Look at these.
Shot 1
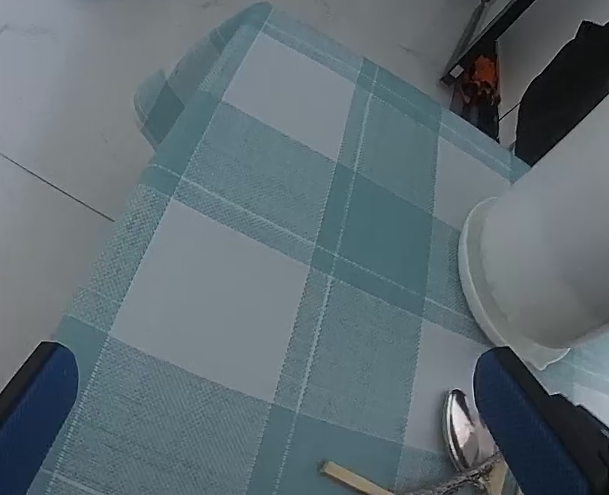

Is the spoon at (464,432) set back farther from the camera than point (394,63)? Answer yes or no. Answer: No.
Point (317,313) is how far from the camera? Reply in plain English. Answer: Measured from the camera, point (317,313) is 0.221 meters away.
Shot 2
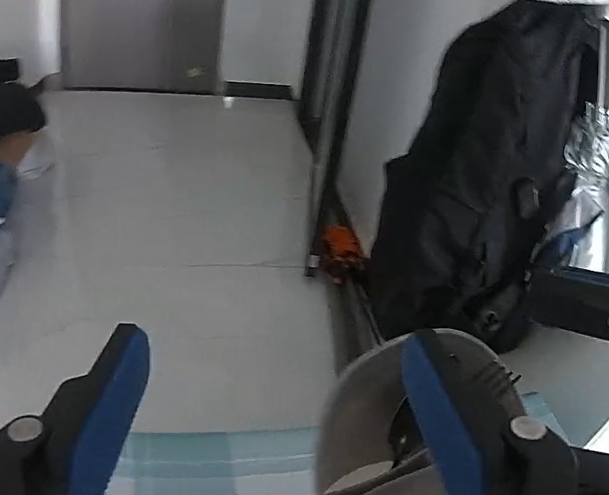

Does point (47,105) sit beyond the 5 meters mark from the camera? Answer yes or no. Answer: No.
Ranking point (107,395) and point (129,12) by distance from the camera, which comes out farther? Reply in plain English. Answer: Out of point (107,395) and point (129,12), the one further from the camera is point (129,12).
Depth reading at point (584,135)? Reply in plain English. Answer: Point (584,135) has a depth from the camera of 0.390 meters.
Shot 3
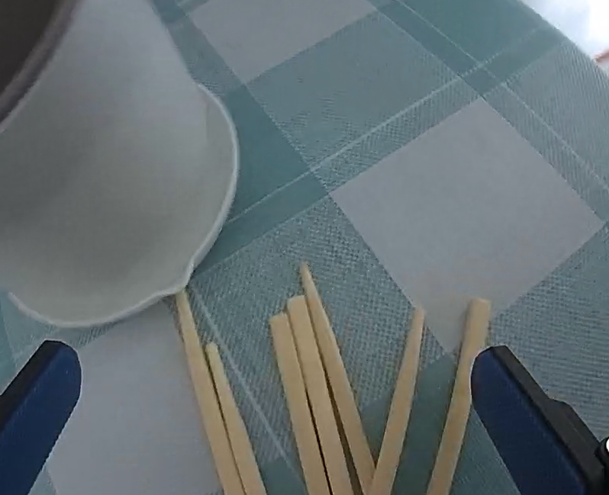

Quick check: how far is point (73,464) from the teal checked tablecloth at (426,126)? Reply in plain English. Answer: In the real scene, point (73,464) and the teal checked tablecloth at (426,126) are separated by 0.196 meters, point to point.
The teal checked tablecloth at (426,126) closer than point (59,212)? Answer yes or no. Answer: No.
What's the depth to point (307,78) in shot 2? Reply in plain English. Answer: Along the camera's viewing axis, point (307,78) in shot 2 is 2.160 meters out.
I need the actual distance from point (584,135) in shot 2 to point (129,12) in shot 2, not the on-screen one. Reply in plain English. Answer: The 3D distance between point (584,135) in shot 2 and point (129,12) in shot 2 comes to 2.222 meters.
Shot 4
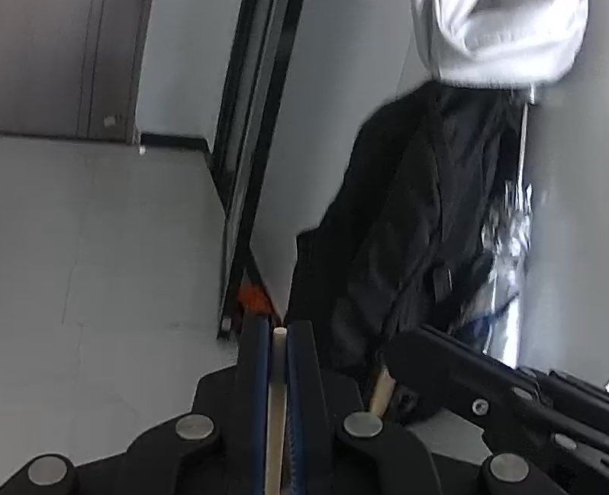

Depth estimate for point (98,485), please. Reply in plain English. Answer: The camera sees point (98,485) at a depth of 0.066 meters.
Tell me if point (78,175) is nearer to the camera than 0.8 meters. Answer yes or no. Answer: No.
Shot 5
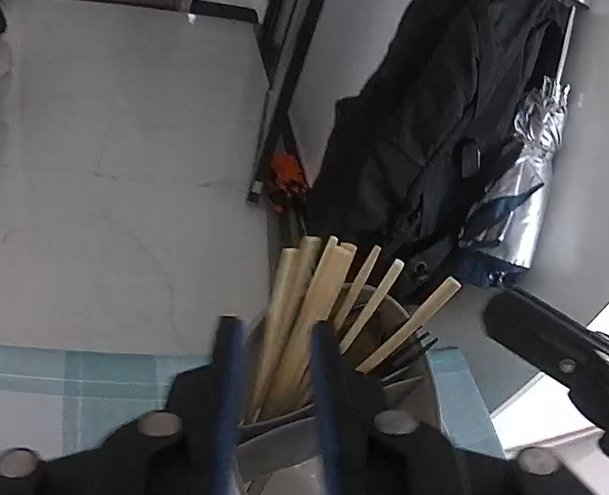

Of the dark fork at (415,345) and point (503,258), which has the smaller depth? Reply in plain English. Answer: Of the dark fork at (415,345) and point (503,258), the one in front from the camera's view is the dark fork at (415,345).
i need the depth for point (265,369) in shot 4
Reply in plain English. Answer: The distance between the camera and point (265,369) in shot 4 comes out to 0.101 meters.
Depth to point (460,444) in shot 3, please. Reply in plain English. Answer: The camera sees point (460,444) in shot 3 at a depth of 0.136 meters.
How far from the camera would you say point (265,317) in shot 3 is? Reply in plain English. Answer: Relative to the camera, point (265,317) in shot 3 sits at a depth of 0.165 meters.
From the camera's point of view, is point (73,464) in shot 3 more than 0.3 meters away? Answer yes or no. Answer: No.
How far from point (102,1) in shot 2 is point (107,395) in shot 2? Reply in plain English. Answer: The actual distance between point (107,395) in shot 2 and point (102,1) in shot 2 is close to 2.407 meters.
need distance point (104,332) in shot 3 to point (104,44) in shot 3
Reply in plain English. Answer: Point (104,44) in shot 3 lies at a distance from point (104,332) in shot 3 of about 0.117 meters.
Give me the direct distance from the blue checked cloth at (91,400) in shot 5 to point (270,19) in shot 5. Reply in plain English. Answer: From the blue checked cloth at (91,400) in shot 5 to point (270,19) in shot 5 it is 2.115 meters.
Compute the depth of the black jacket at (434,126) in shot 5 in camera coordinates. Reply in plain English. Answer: The camera is separated from the black jacket at (434,126) in shot 5 by 0.424 meters.
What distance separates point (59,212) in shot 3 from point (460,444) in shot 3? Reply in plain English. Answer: The distance from point (59,212) in shot 3 to point (460,444) in shot 3 is 0.139 meters.
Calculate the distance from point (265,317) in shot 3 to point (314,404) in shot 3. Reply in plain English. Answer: The distance separating point (265,317) in shot 3 and point (314,404) in shot 3 is roughly 0.036 meters.
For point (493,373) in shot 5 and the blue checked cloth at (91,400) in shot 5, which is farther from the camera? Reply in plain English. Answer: Of point (493,373) in shot 5 and the blue checked cloth at (91,400) in shot 5, the one sitting further away is point (493,373) in shot 5.
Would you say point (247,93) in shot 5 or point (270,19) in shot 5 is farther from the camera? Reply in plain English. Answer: Of point (247,93) in shot 5 and point (270,19) in shot 5, the camera is farther from point (270,19) in shot 5.
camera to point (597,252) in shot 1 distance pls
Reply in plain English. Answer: Point (597,252) in shot 1 appears at a camera distance of 0.185 meters.
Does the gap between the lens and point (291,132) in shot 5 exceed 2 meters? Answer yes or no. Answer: No.
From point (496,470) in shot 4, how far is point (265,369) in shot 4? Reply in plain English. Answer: Measured point to point, point (496,470) in shot 4 and point (265,369) in shot 4 are 0.054 meters apart.
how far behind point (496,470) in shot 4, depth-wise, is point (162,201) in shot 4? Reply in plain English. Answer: Measured from the camera, point (162,201) in shot 4 sits behind point (496,470) in shot 4 by 1.682 meters.
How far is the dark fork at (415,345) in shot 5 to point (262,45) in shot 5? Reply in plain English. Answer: The vector from the dark fork at (415,345) in shot 5 to point (262,45) in shot 5 has a length of 2.015 meters.
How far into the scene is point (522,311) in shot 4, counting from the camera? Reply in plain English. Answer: Measured from the camera, point (522,311) in shot 4 is 0.440 meters away.
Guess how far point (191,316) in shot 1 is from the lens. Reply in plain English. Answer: Point (191,316) in shot 1 appears at a camera distance of 0.193 meters.
